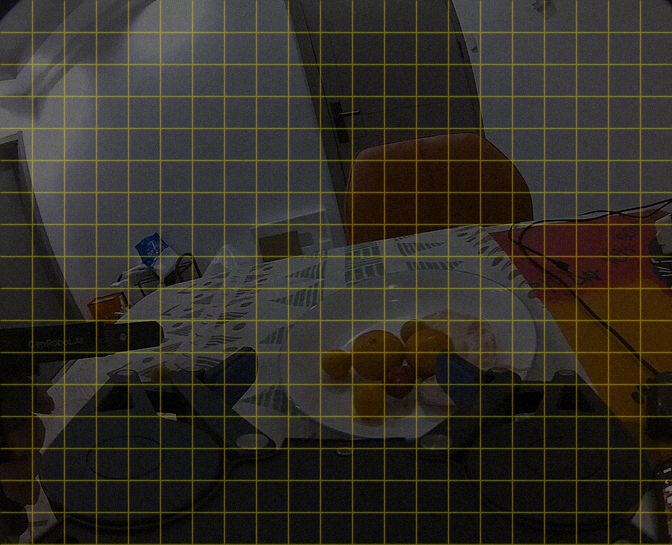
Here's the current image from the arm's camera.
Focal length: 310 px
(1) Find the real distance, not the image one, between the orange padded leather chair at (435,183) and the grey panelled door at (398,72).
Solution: approximately 105.1 centimetres
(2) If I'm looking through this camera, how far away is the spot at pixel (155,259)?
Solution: approximately 171.6 centimetres
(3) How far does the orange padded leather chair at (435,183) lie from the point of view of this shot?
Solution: approximately 75.0 centimetres
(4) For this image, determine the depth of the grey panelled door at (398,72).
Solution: approximately 137.7 centimetres
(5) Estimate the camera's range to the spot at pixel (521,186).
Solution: approximately 65.8 centimetres
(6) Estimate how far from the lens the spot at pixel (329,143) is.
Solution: approximately 157.1 centimetres
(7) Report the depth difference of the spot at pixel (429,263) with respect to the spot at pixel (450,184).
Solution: approximately -32.8 centimetres
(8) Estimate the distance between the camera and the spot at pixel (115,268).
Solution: approximately 197.3 centimetres
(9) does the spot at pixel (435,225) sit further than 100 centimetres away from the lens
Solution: nope
